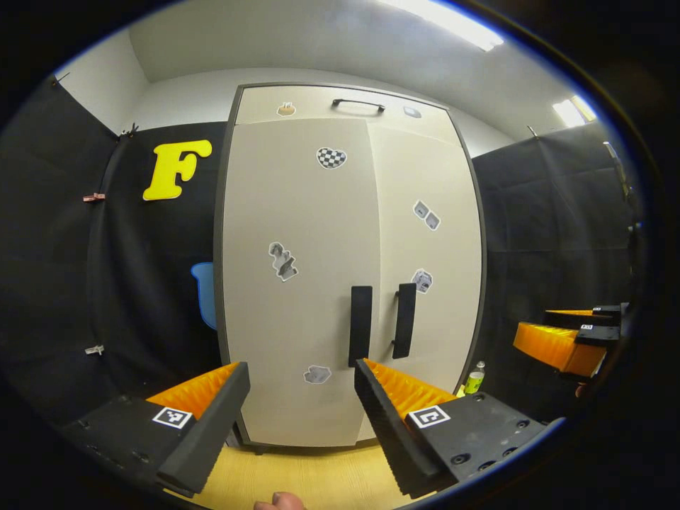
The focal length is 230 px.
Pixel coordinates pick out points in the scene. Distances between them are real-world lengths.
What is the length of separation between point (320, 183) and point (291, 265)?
0.17 metres

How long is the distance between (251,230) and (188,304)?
0.66 m

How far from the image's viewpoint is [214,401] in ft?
0.26

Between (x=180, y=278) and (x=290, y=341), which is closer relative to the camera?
(x=290, y=341)

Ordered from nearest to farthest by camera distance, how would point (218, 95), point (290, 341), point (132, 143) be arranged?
point (290, 341) → point (132, 143) → point (218, 95)

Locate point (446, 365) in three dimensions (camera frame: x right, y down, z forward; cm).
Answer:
(24.5, 26.5, 40.2)

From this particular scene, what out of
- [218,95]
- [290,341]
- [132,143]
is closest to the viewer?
[290,341]

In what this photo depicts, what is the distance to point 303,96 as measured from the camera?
1.229 ft

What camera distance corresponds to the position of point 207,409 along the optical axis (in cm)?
6.9

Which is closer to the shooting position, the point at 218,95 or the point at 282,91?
the point at 282,91

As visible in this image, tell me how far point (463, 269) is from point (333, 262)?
0.863 feet

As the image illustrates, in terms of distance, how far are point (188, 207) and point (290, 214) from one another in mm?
663

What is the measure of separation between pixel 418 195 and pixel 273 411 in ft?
1.85

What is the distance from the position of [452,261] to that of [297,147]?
378 mm

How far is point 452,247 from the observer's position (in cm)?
40.2

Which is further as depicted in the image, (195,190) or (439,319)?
(195,190)

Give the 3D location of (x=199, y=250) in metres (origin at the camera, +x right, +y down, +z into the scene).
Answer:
(-0.548, -0.023, 0.765)

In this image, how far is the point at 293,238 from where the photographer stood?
1.186 feet

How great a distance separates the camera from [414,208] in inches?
15.57

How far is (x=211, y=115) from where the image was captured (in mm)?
781

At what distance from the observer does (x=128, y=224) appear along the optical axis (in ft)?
2.03

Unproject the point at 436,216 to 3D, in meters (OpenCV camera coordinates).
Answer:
(0.187, -0.082, 0.401)

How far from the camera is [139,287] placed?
637mm
